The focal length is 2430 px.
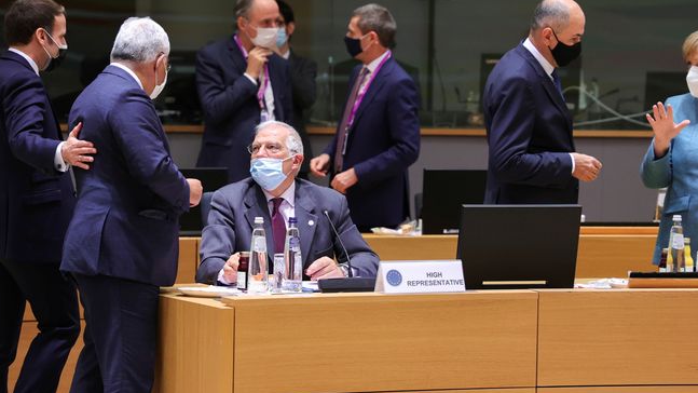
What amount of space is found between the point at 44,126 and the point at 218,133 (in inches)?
162

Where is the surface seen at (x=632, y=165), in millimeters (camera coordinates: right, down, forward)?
(1744, -189, 14897)

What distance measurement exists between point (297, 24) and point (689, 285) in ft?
24.1

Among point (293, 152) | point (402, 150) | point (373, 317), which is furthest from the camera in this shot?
point (402, 150)

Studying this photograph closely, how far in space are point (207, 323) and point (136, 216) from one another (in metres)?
0.81

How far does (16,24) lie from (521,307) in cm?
283

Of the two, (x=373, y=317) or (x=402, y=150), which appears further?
(x=402, y=150)

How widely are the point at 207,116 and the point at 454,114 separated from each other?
248cm

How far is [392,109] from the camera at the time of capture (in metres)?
11.6

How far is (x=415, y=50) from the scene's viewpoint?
14.7m

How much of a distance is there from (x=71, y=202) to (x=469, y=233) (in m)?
2.55

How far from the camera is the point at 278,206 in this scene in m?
8.17

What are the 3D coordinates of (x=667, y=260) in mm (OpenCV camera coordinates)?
(1081, 218, 8236)

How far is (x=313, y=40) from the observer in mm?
14291

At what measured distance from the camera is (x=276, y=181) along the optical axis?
8064 millimetres

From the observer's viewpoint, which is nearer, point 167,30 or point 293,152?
point 293,152

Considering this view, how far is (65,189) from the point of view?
8951 millimetres

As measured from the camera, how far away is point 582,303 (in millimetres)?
6930

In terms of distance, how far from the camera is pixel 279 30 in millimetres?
12714

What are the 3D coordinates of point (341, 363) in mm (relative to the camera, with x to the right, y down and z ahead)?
(-21, 453, 6590)

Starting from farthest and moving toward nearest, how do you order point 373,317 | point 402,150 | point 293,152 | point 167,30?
point 167,30, point 402,150, point 293,152, point 373,317

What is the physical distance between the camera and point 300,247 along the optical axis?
795 centimetres

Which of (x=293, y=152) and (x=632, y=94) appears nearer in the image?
(x=293, y=152)
